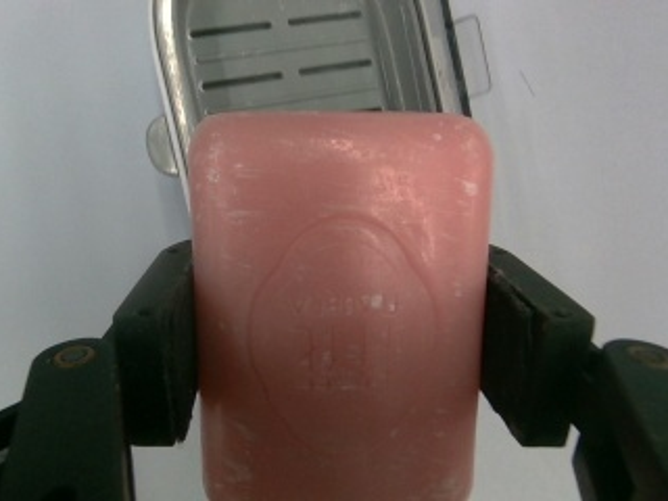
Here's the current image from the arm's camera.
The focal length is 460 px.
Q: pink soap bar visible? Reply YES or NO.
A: YES
